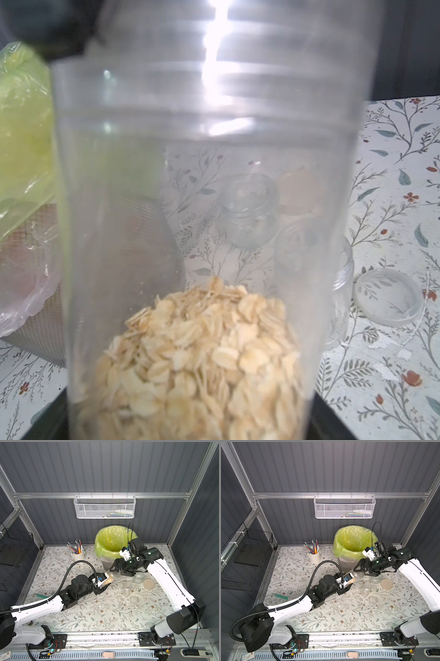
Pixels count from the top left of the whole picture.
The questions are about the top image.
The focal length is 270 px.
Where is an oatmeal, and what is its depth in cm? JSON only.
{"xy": [196, 375], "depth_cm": 6.0}
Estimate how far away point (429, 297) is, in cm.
26.3
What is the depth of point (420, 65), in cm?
45.0
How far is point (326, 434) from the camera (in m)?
0.065
